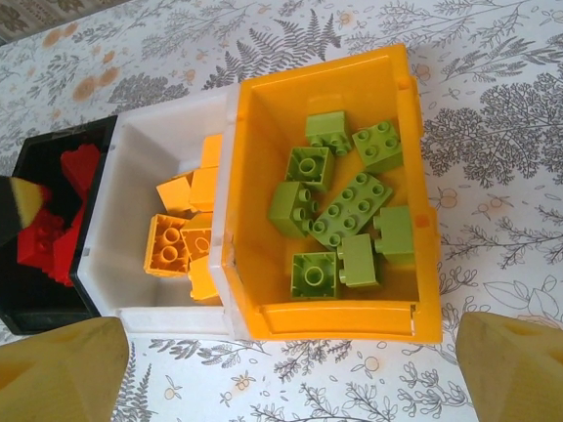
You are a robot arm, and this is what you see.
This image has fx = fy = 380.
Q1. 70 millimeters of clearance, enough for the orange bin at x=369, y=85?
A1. no

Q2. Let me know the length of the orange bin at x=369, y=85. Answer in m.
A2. 0.179 meters

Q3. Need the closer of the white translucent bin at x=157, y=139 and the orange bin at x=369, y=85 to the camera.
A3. the orange bin

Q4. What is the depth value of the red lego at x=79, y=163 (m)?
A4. 0.346 meters

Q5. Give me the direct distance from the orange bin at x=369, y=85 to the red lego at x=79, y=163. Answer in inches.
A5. 10.4 inches

